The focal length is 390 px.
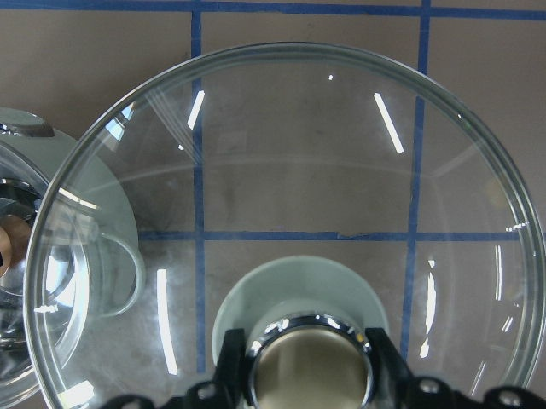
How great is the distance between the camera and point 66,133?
413 millimetres

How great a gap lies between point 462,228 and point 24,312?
0.402 metres

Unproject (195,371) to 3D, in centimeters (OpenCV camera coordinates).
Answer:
(-8.1, 16.7, 38.6)

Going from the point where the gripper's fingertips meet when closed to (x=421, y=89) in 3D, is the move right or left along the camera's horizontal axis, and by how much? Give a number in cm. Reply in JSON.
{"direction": "right", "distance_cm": 5.5}

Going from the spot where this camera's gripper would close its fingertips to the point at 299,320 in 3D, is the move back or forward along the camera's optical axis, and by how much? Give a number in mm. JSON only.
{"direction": "back", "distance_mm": 27}

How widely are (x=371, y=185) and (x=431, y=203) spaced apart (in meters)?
0.069

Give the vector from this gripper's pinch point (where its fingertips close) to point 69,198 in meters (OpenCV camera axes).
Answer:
(-0.109, -0.062, 0.026)

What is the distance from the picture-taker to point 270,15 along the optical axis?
0.401 m

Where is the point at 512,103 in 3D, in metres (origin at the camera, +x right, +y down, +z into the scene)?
(0.251, -0.106, 0.421)

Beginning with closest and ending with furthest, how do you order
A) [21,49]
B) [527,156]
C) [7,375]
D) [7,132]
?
[7,132] < [7,375] < [21,49] < [527,156]

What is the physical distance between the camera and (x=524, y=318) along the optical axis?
19.3cm

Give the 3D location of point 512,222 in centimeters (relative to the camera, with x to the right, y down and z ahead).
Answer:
(11.3, 1.0, 18.9)

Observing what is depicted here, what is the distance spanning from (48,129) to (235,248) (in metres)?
0.212

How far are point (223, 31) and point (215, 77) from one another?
242 millimetres

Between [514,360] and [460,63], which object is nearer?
[514,360]

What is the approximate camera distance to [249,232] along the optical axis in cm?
43.6

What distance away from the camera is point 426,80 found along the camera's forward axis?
0.180m

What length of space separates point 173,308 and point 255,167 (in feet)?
0.542

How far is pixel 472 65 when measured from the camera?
0.414 meters

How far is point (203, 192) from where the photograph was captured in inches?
16.78

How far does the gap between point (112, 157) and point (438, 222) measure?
354mm

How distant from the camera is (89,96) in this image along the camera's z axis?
0.408 m

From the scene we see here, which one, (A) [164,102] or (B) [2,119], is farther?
(B) [2,119]

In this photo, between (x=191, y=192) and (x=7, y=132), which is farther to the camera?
(x=191, y=192)

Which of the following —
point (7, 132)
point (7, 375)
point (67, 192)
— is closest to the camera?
point (67, 192)

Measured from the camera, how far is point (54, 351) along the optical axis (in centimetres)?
18.4

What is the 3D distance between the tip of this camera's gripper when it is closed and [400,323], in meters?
0.332
